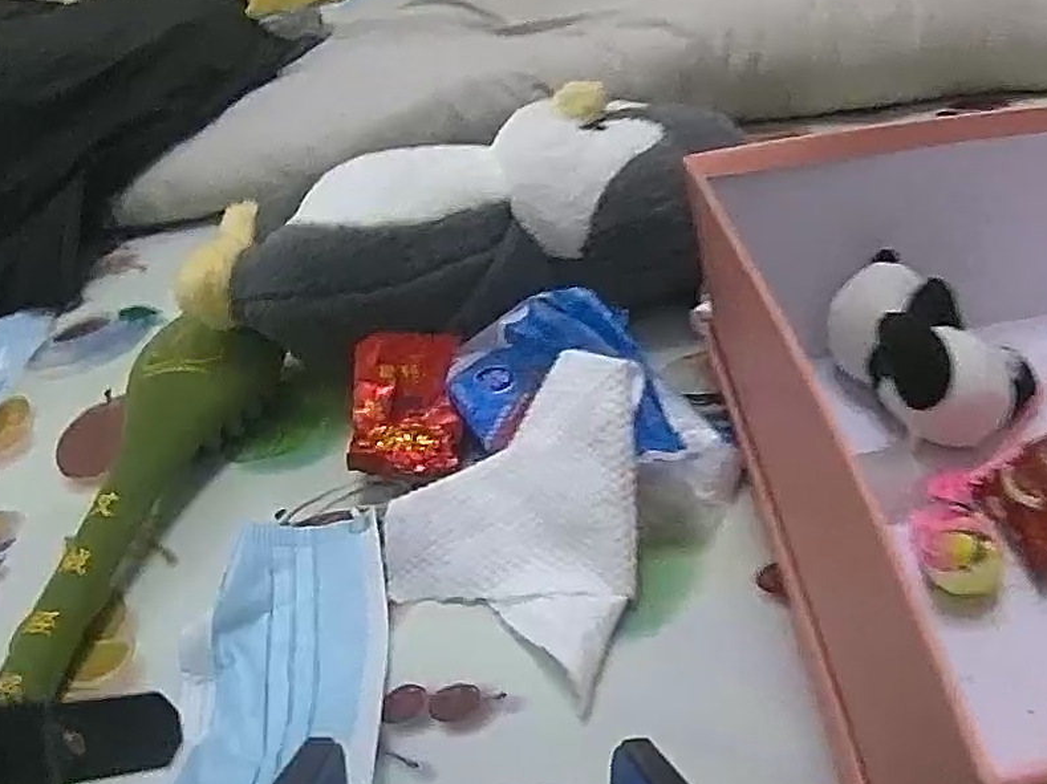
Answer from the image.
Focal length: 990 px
Judging by the image, how wide do you think the red wrapper at x=405, y=426 is?
About 5.3 cm.
What's farther from the viewpoint: the small panda toy at x=899, y=337 or the red wrapper at x=405, y=426?
The red wrapper.
Guess how far the mask is from the lens.
About 40.7 cm.
Estimate the true distance between the small panda toy at x=899, y=337 and the mask at x=287, y=659.
About 29.2 cm.
